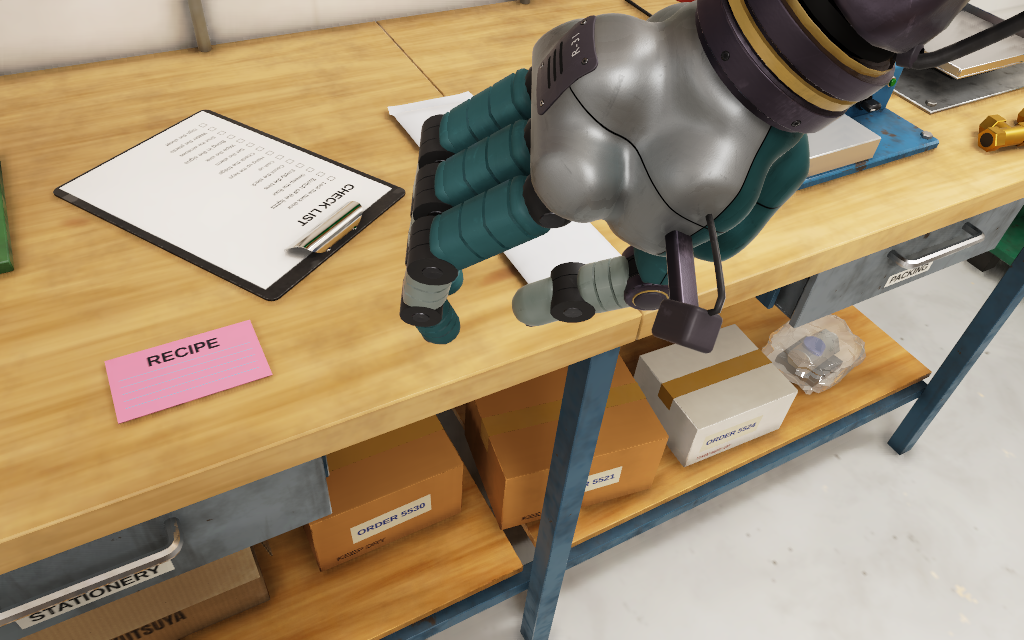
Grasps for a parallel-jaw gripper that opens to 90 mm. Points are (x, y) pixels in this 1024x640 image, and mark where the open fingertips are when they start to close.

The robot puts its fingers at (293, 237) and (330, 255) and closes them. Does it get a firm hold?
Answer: Yes

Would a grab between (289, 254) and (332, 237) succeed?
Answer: No

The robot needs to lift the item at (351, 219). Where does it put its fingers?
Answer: [[312, 223], [348, 239]]

